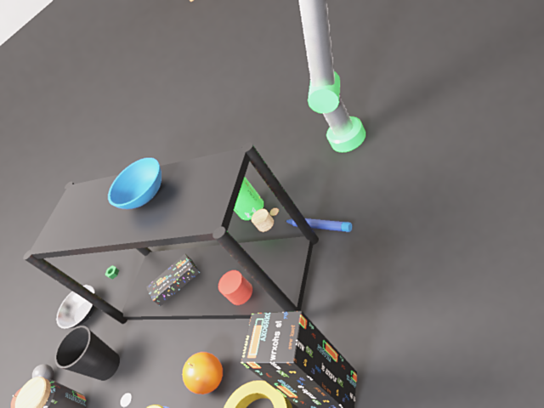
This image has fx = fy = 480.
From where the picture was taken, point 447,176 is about 33 inches away.
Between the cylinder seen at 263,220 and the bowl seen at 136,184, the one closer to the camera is the bowl.
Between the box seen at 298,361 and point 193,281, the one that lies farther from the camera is point 193,281.
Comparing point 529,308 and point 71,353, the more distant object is point 71,353.
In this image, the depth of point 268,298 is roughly 33 inches.
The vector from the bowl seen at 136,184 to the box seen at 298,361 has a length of 16 inches.
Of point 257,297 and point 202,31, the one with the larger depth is point 202,31.
